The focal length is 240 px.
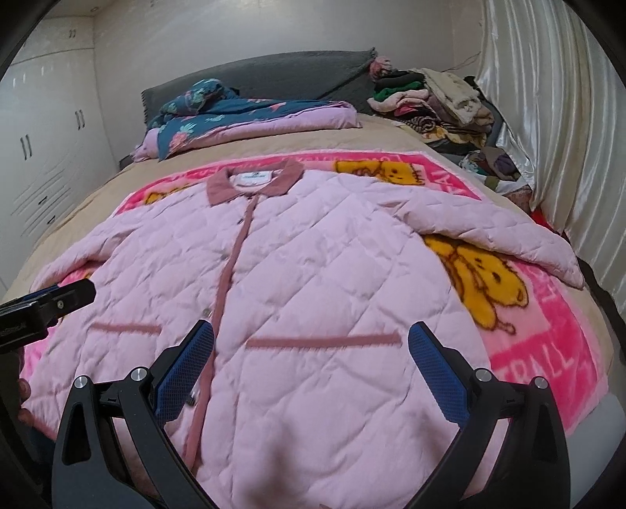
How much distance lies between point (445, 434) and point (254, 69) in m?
2.25

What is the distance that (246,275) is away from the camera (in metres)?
0.28

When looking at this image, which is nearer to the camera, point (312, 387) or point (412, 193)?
point (312, 387)

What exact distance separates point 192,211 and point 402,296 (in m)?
0.39

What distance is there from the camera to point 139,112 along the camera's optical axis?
1.63 meters

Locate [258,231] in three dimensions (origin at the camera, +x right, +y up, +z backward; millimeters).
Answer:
(-77, 37, -341)

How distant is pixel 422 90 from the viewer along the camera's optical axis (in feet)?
4.07

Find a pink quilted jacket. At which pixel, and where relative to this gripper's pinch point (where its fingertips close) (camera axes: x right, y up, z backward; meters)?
[332,275], offset (0.022, 0.016, -0.138)

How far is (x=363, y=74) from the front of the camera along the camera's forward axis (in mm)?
1533

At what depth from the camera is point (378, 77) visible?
1.49 metres

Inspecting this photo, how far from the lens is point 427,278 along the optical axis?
243 millimetres

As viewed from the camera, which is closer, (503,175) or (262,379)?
(262,379)

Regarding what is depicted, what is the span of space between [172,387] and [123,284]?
311 millimetres

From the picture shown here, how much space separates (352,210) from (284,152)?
1.999 feet

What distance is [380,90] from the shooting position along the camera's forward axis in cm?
143.5

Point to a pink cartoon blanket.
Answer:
(539, 352)

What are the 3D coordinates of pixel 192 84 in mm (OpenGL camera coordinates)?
(-1013, 1469, -1463)

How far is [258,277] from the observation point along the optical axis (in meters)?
0.27

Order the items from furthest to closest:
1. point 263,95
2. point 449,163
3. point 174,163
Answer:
point 263,95
point 174,163
point 449,163
